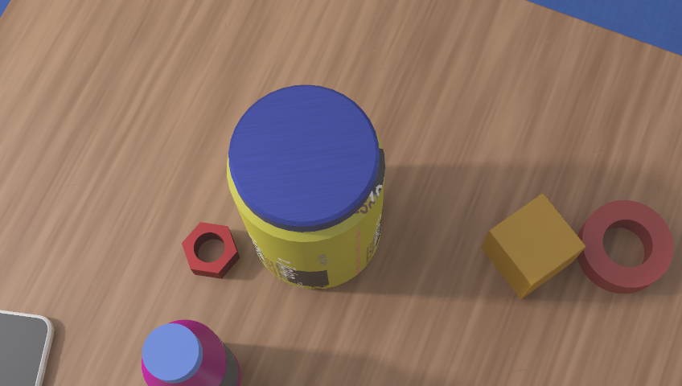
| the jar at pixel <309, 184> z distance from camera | 482 millimeters |
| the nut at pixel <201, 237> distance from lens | 612 millimeters |
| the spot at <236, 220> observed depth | 628 millimeters |
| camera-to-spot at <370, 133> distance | 490 millimeters |
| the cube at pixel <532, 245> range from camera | 574 millimeters |
